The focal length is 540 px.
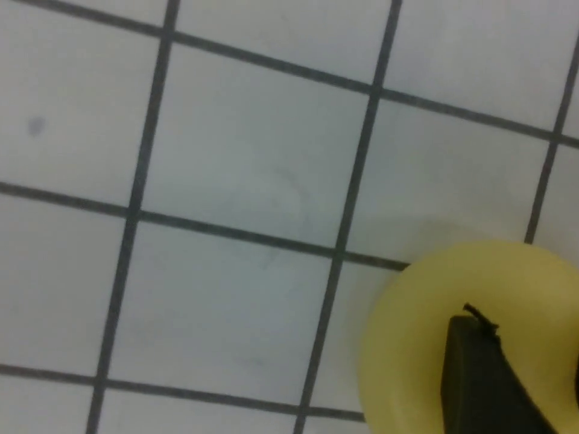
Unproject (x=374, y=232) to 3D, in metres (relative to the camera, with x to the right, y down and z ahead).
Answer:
(0.022, 0.004, 0.137)

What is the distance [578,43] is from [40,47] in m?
0.13

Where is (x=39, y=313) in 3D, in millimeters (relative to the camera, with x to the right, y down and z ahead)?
(-57, 22, 129)

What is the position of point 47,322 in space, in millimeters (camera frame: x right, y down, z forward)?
(-56, 24, 130)

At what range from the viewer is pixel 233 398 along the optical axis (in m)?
0.14

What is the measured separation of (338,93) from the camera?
132 millimetres

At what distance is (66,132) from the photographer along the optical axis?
0.12 meters

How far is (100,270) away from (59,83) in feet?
0.14

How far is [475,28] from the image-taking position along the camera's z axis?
0.13m

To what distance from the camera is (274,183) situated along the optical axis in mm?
132

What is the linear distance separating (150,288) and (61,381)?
3.0 cm

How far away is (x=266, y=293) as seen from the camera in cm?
13.5

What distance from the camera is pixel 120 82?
0.412 feet

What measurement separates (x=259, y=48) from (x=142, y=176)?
40mm

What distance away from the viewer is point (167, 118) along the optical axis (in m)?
0.13

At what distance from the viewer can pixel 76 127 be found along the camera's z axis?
0.412 ft

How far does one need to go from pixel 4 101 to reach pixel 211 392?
0.08 m

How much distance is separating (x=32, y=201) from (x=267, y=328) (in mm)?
61
